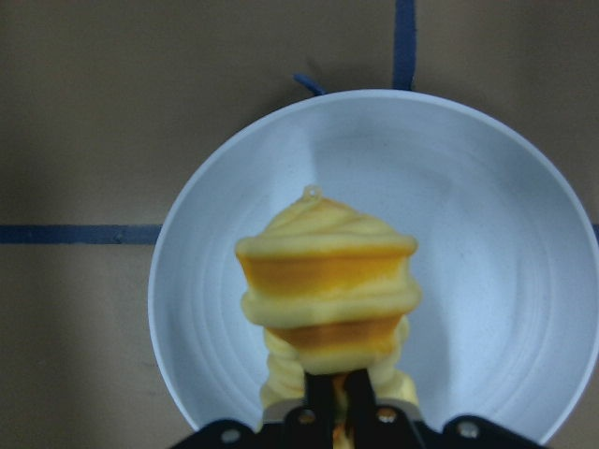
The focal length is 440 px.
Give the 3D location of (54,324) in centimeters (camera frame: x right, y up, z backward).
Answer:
(-13.4, -5.4, -23.7)

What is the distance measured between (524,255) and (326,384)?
0.409ft

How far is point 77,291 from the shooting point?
0.760 ft

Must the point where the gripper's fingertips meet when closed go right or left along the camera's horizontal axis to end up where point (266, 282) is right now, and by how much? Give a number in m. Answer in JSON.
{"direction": "left", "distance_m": 0.022}

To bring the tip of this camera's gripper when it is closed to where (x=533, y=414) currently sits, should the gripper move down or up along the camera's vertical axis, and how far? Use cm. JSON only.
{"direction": "down", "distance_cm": 3.1}

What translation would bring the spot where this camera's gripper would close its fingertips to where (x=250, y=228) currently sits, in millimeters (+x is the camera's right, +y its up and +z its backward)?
(-37, 56, -54)

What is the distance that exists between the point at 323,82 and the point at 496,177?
89 millimetres

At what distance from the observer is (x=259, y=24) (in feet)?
0.65

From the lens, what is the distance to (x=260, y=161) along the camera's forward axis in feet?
0.64

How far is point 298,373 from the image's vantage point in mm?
135

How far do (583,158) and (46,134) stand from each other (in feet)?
0.84

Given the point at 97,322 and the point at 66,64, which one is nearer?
the point at 66,64

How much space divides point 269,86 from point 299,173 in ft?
0.14

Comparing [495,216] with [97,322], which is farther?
[97,322]

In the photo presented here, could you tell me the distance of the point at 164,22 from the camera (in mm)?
199

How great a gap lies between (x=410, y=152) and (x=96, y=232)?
0.528 feet

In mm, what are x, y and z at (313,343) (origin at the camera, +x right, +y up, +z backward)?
(3, -35, -129)

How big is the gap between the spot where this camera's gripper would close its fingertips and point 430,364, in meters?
0.09

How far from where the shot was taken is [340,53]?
0.646 ft

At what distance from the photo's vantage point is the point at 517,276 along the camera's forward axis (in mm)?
209

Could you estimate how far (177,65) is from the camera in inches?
7.99

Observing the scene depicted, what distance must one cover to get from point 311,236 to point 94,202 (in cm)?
14.2

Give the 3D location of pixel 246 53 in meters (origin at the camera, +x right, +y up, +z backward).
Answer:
(-0.025, 0.078, -0.200)

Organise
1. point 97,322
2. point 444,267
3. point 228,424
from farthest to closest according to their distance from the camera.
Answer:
point 97,322, point 444,267, point 228,424

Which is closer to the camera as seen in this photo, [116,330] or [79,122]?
[79,122]

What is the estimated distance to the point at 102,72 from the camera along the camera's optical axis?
206 mm

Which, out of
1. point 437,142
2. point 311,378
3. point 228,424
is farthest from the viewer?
point 437,142
